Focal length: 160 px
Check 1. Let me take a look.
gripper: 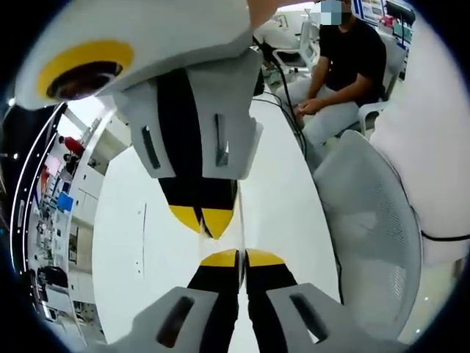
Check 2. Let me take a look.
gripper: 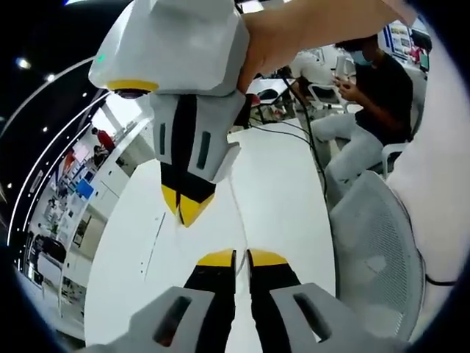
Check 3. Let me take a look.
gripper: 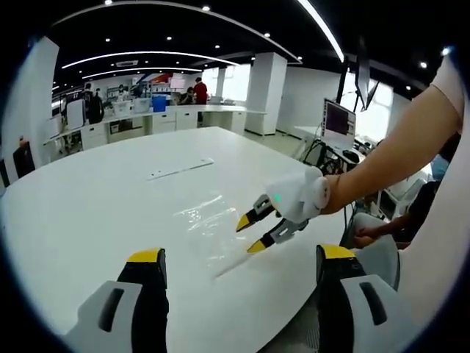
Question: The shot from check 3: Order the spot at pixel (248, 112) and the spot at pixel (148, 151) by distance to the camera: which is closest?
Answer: The closer one is the spot at pixel (148, 151).

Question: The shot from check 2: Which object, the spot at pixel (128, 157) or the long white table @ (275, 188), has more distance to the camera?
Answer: The spot at pixel (128, 157) is more distant.

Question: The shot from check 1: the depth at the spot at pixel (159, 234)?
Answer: It's roughly 43.7cm from the lens.

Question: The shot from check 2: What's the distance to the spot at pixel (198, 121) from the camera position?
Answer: About 9.9cm.

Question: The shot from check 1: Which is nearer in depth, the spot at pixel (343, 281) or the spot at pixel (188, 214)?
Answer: Looks like the spot at pixel (188, 214).

